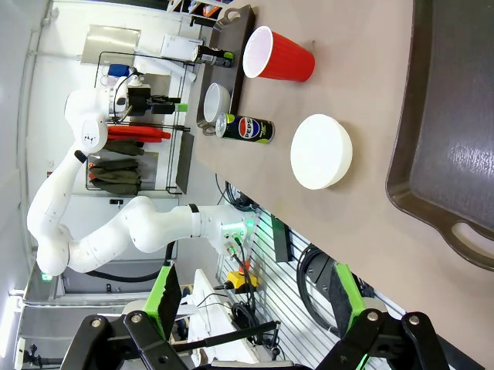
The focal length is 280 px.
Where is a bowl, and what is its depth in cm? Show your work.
Location: (217, 100)
Opposite edges: (213, 124), (220, 84)
Span in the image = √((220 - 213)² + (124 - 84)²) = 41 px
Physical span ≈ 11.3 cm
Distance from the camera = focal length × physical span / span in the image = 280 × 11.3 / 41 = 77.2 cm
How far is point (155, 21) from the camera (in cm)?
312.1
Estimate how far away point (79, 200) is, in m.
3.570
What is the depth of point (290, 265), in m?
0.760
